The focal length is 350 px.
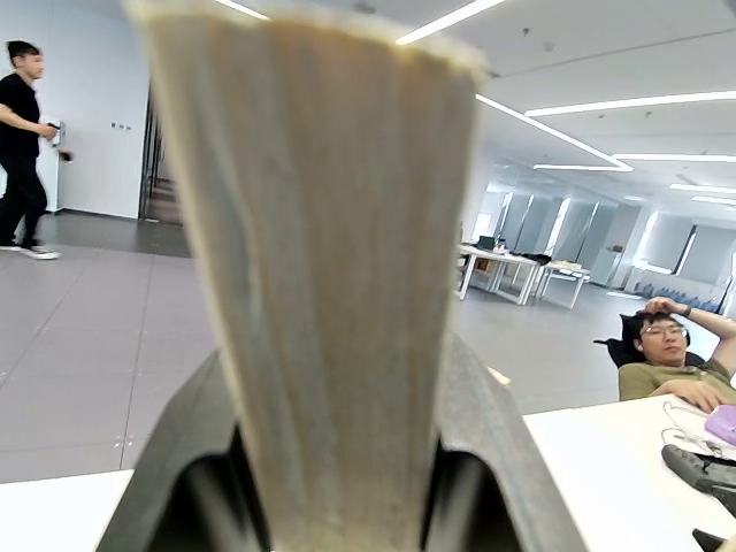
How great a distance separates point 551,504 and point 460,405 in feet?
0.06

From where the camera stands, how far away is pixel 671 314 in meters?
1.40

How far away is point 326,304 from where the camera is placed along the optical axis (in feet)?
0.18

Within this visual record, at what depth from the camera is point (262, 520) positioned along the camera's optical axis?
0.06 m

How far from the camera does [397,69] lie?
0.151 feet

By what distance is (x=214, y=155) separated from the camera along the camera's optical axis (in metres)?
0.05

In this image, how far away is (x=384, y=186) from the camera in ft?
0.17

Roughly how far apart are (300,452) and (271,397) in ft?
0.04

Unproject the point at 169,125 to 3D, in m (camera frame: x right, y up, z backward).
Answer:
(-0.026, 0.022, -0.047)

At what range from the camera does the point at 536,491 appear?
0.05 m

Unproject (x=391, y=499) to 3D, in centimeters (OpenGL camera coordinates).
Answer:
(0.5, -3.7, -6.1)

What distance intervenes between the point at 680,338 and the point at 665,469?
3.352 feet

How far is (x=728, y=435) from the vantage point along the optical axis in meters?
0.77

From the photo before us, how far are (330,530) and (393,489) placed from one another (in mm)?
14

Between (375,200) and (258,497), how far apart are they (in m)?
0.05

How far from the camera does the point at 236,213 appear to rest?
0.05 meters

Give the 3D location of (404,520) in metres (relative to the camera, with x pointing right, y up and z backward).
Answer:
(0.007, -0.041, -0.062)

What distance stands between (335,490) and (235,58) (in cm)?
6.7
